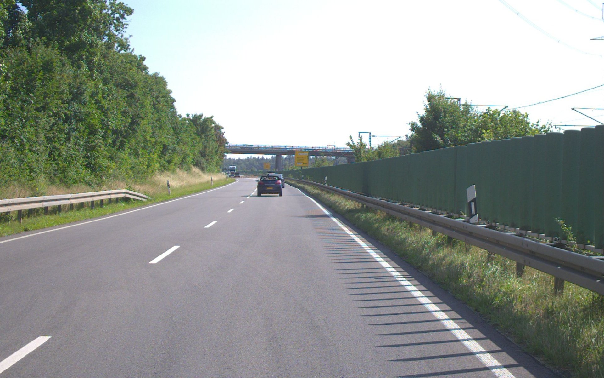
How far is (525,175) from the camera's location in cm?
1434

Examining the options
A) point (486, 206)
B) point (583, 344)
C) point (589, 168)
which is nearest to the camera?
point (583, 344)

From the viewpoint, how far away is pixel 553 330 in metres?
9.49

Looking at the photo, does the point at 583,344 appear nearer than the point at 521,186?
Yes

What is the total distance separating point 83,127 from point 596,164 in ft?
143

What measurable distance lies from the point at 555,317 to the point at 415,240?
10.9m

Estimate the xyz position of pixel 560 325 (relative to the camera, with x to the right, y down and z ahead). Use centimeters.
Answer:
(232, 124, 960)

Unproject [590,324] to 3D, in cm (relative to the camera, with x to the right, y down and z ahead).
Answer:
(259, 124, 964)

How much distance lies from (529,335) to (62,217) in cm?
2342

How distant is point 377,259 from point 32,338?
972 cm

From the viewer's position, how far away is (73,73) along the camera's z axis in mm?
46611

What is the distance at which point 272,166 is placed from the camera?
69145mm

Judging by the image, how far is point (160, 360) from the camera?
341 inches

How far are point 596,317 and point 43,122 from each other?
3648 centimetres

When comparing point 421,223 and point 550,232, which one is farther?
point 421,223

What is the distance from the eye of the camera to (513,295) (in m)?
12.4

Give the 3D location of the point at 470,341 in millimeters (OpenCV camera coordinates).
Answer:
(1540, 1401, 9749)

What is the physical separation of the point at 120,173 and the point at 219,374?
5325 centimetres

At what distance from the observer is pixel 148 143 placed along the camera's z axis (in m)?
78.2

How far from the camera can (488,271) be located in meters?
15.2

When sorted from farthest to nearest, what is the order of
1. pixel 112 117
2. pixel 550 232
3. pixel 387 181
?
pixel 112 117, pixel 387 181, pixel 550 232

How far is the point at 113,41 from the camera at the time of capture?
6748 centimetres

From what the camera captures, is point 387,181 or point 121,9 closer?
point 387,181
